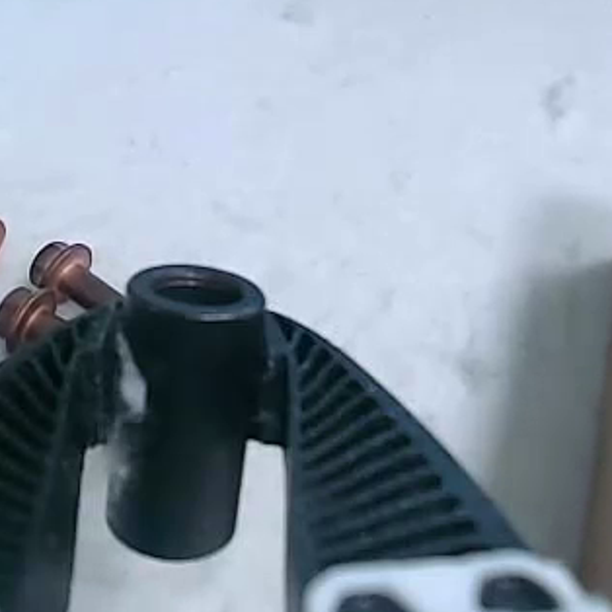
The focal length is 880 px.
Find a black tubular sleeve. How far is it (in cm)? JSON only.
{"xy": [182, 472], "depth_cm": 12.9}
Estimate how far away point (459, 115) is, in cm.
32.6
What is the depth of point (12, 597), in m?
0.080
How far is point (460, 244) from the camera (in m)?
0.277
